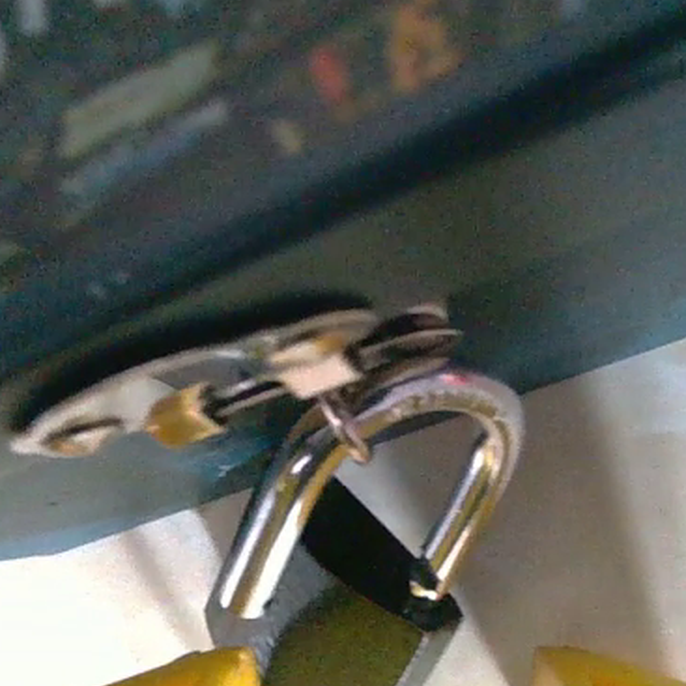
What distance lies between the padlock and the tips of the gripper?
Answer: Roughly 1.1 centimeters.
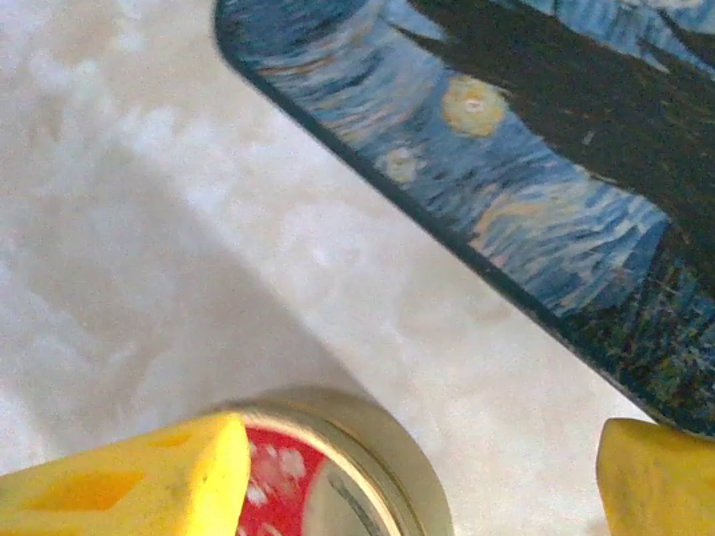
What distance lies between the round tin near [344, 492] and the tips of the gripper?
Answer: Roughly 4.8 centimeters.
